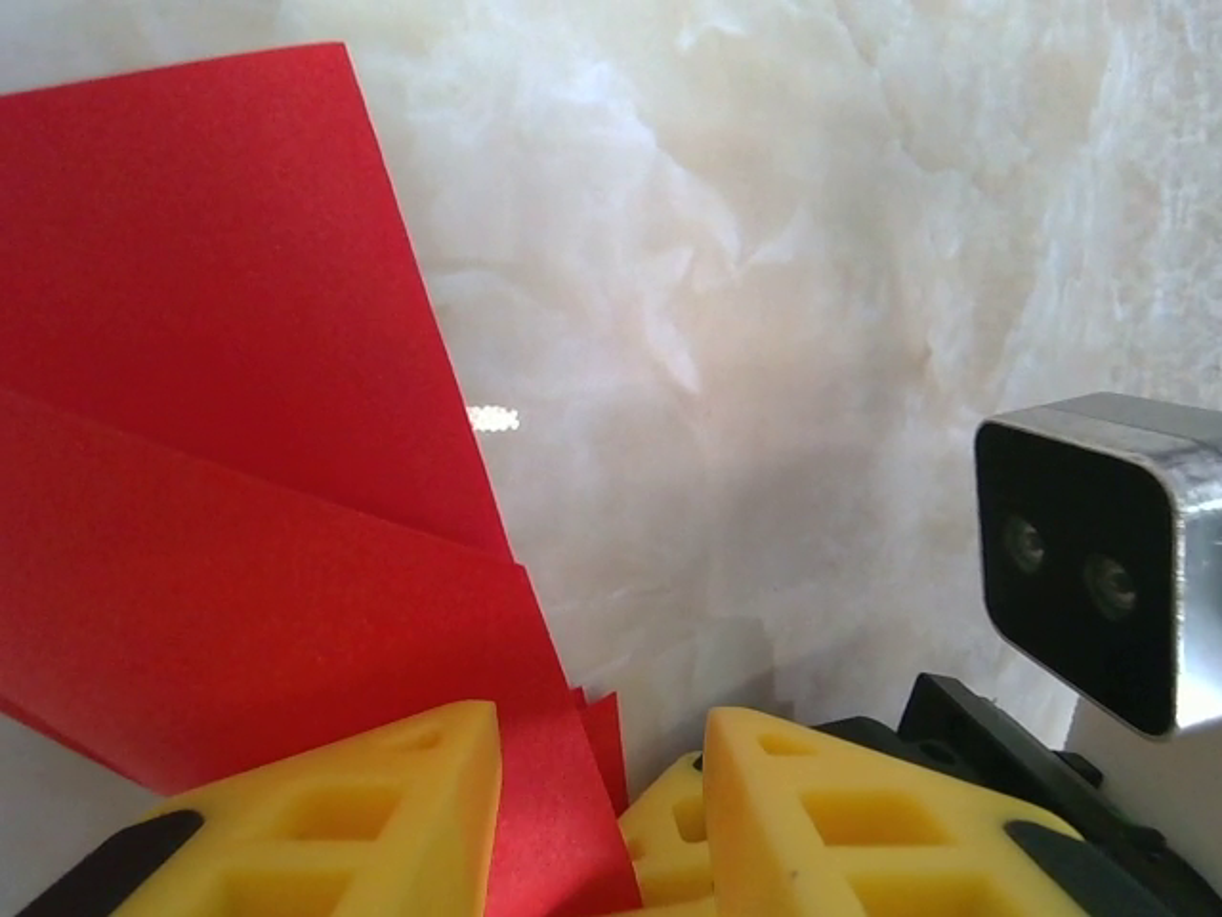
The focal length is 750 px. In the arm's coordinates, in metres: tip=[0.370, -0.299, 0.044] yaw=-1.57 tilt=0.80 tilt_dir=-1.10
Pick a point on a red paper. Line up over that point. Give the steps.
Red paper: at (193, 602)
Going straight down, the gripper lands at: (534, 702)
Error right in the image ≈ -0.040 m
Error up in the image ≈ 0.020 m
Image right, in the arm's axes = (cos(yaw), sin(yaw)) = (cos(-1.57), sin(-1.57)) = (0.001, -1.000)
Image up, in the arm's axes = (-sin(yaw), cos(yaw)) = (1.000, 0.001)
Move = error right · image right + error up · image up = -0.040 · (0.001, -1.000) + 0.020 · (1.000, 0.001) = (0.020, 0.040) m
Goal = tip + move = (0.370, -0.299) + (0.020, 0.040) = (0.390, -0.259) m
Length of the move = √(0.020² + 0.040²) = 0.045 m
Already lined up (within 0.02 m)? 0.045 ≥ 0.02, so no
